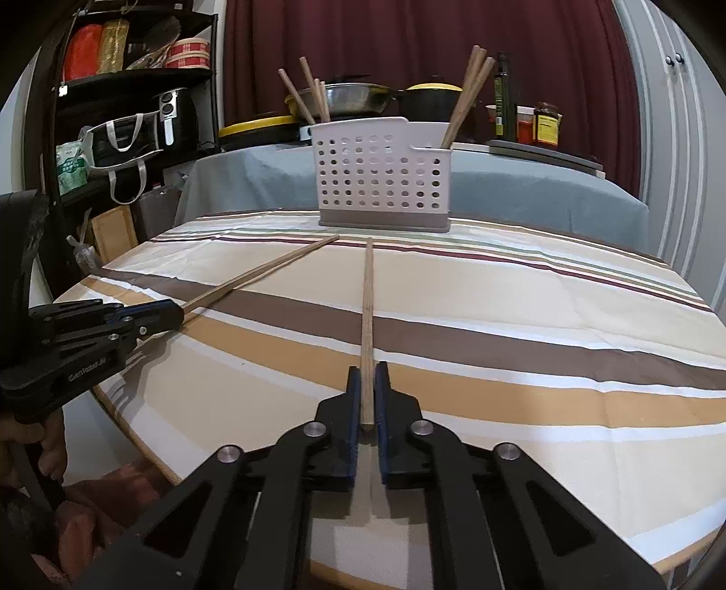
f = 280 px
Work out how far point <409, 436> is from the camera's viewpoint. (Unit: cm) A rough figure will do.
Close to 8 centimeters.
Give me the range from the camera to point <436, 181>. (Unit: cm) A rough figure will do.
Depth: 31 centimeters.
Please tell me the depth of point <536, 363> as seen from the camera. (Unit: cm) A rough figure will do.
It's 13 centimeters away.
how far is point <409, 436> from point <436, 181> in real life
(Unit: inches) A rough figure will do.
It's about 12 inches.
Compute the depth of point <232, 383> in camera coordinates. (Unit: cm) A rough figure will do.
Its depth is about 13 centimeters.
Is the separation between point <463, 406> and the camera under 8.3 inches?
Yes
